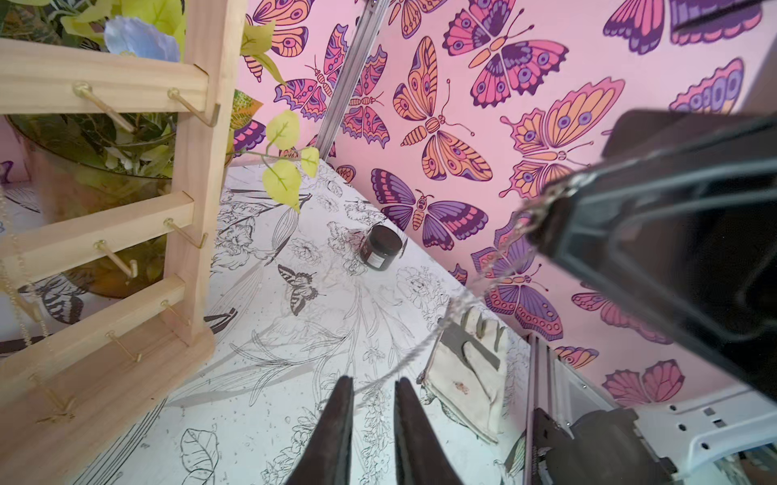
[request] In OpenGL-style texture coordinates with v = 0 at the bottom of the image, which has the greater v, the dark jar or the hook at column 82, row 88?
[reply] the hook
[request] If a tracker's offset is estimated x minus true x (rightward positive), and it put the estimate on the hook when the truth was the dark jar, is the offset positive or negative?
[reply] negative
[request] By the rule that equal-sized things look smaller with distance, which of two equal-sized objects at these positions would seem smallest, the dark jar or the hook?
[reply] the dark jar
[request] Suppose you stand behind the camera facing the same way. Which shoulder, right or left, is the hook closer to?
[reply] left
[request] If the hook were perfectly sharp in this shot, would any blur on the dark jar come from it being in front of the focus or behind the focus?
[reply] behind the focus
